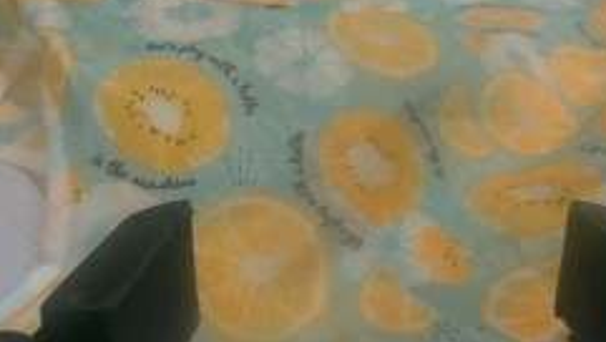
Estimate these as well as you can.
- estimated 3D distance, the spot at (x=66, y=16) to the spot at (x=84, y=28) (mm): 11
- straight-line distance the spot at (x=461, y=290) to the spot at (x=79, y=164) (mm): 133
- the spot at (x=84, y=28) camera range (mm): 215
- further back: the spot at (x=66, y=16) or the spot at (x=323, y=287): spot at (x=66, y=16)
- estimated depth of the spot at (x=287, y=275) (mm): 180
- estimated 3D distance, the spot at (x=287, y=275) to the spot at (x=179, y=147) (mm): 59
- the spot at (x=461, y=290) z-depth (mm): 180
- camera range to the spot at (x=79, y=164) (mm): 181
